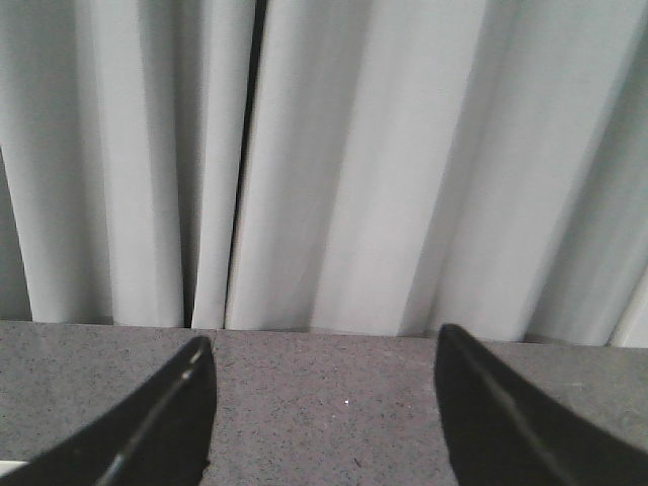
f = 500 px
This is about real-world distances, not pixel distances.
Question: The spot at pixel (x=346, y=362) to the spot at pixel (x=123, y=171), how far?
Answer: 34.8 centimetres.

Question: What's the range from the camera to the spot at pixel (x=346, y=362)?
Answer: 62.7 centimetres.

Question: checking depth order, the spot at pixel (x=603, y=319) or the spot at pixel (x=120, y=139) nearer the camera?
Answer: The spot at pixel (x=120, y=139).

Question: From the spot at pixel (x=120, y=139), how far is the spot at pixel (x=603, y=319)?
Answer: 65.7 centimetres.

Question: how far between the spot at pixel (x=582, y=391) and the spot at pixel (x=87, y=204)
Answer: 65.0 centimetres.

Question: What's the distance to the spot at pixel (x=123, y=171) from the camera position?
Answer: 54.8 centimetres.

